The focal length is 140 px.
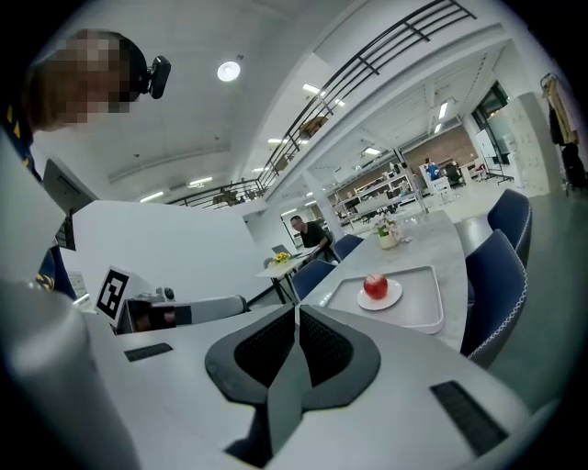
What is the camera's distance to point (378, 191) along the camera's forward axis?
228.16 inches

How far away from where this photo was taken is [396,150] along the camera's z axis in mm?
1851

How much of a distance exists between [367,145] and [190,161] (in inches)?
260.16

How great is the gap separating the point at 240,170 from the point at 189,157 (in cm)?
229.2

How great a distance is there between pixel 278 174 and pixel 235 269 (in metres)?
3.405

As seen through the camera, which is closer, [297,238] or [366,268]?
[366,268]

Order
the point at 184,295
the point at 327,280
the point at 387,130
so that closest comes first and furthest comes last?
the point at 327,280
the point at 184,295
the point at 387,130

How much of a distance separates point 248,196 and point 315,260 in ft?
15.672

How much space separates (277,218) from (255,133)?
3352 millimetres

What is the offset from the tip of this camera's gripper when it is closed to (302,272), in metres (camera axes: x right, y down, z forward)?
(0.058, 0.174, 0.799)

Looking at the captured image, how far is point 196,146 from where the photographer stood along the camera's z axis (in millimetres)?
4070

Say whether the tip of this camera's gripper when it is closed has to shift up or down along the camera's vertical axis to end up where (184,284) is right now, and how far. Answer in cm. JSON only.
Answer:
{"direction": "down", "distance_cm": 72.3}

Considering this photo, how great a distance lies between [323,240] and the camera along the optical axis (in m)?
2.059

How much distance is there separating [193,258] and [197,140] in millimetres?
4639

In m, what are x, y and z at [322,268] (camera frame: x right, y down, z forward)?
(0.194, 0.212, 0.945)

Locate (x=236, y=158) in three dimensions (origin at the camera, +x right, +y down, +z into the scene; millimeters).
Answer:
(-2635, -3600, 5493)

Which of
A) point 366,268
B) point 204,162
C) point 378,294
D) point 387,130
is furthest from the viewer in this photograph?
point 204,162

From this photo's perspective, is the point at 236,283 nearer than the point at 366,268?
No

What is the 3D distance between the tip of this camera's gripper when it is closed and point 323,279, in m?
0.752

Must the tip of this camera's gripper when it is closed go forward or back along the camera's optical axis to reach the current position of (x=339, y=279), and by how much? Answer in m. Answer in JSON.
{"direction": "forward", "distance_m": 0.603}

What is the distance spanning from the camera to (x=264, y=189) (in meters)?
5.288

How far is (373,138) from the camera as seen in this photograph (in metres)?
3.209

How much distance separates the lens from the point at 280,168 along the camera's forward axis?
4.437 metres

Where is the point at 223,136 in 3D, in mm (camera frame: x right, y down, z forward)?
(-2763, -3950, 4327)

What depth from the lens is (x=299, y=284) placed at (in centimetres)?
83.0

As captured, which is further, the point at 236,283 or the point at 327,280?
the point at 236,283

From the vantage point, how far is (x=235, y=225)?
3124mm
